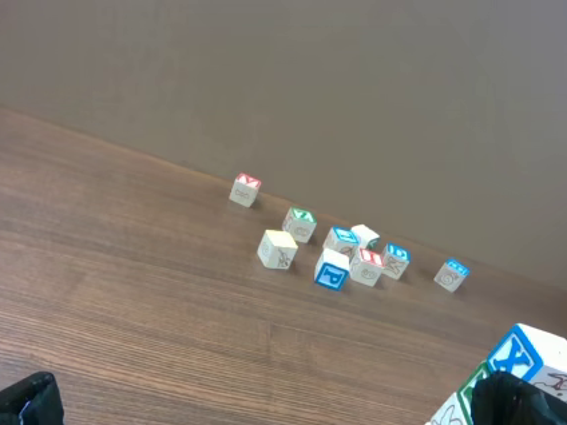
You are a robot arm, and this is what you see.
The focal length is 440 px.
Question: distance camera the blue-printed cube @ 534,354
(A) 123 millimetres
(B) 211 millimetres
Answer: (B)

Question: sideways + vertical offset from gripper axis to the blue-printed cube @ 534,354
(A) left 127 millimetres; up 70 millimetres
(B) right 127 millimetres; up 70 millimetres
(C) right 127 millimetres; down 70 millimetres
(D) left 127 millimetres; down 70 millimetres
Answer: (C)

